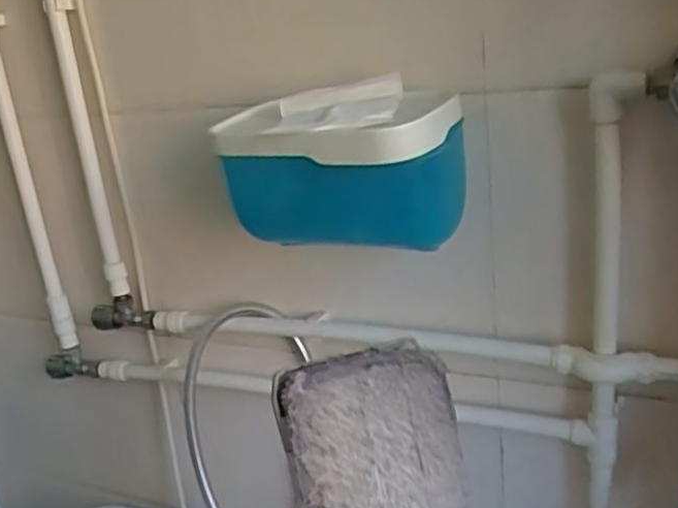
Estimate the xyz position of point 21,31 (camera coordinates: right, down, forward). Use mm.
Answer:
(-406, -284, 916)

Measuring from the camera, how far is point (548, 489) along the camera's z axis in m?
0.793

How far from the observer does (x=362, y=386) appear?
13.24 inches

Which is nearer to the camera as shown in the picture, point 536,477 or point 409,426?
point 409,426

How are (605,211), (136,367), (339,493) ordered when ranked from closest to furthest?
1. (339,493)
2. (605,211)
3. (136,367)

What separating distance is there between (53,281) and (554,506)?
739 millimetres

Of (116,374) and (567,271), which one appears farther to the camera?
(116,374)

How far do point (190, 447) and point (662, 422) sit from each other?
603 mm

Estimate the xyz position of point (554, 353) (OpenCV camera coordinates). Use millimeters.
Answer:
(208, 96, 687)

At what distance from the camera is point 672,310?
634 mm

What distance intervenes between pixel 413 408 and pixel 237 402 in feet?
1.980

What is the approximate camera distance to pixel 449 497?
0.362 m

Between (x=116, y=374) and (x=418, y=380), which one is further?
(x=116, y=374)

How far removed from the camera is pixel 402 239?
66.1cm

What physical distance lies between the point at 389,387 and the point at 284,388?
0.067 meters

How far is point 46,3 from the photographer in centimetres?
83.7

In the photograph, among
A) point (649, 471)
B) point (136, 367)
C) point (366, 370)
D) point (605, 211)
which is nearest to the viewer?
point (366, 370)

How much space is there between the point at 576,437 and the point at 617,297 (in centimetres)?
15.7

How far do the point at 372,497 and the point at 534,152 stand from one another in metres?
0.448

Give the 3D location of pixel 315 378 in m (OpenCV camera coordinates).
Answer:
(-0.010, 0.055, 0.315)

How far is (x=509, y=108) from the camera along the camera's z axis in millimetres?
667

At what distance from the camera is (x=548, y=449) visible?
764mm

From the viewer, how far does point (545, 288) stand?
0.720 m
